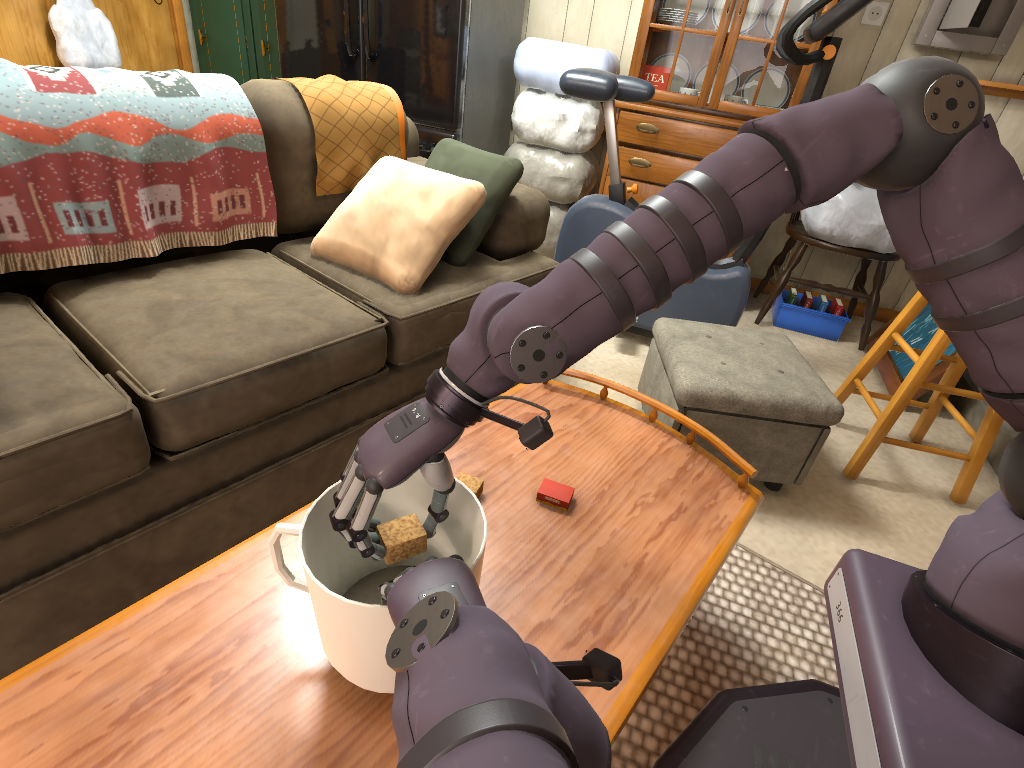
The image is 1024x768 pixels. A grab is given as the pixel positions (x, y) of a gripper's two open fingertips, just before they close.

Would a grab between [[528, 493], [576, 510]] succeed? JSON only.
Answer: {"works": true}

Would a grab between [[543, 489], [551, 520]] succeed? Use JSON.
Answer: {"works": false, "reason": "finger_hits_object"}

